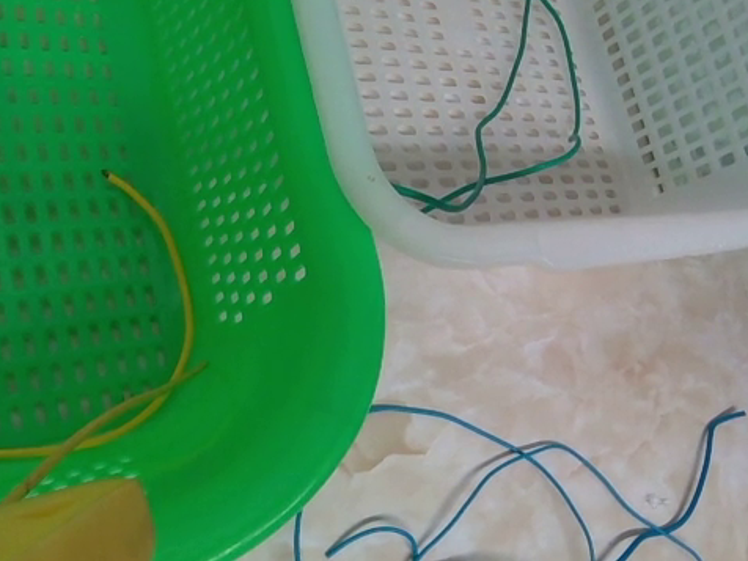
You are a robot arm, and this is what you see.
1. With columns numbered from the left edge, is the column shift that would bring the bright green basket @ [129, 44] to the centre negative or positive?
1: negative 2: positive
2
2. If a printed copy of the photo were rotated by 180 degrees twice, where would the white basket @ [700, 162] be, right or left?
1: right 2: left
1
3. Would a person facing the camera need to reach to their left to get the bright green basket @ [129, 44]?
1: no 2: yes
1
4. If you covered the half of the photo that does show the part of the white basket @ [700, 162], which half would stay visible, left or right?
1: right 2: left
2
